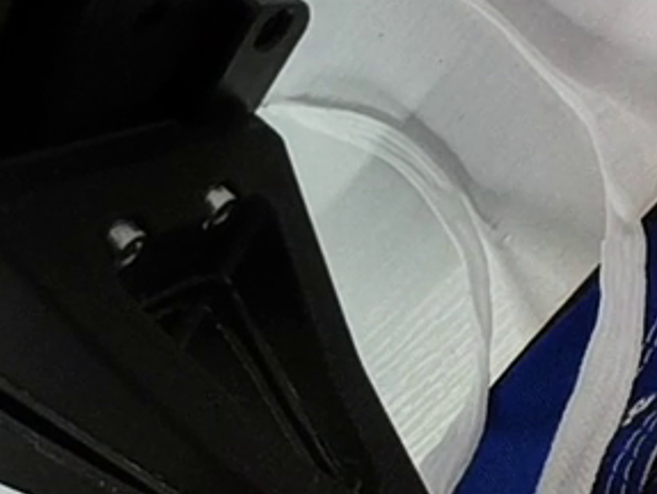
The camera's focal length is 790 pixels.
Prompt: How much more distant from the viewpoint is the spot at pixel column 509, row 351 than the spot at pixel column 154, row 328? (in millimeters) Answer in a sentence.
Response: In this image, the spot at pixel column 509, row 351 is behind the spot at pixel column 154, row 328 by roughly 109 millimeters.

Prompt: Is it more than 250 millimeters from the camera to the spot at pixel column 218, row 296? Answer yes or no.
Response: no

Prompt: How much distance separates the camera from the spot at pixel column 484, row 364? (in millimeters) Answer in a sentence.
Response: From where the picture was taken, the spot at pixel column 484, row 364 is about 210 millimeters away.

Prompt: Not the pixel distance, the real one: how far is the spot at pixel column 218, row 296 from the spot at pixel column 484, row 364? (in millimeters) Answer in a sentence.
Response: A straight line from the spot at pixel column 218, row 296 to the spot at pixel column 484, row 364 would be 106 millimeters long.

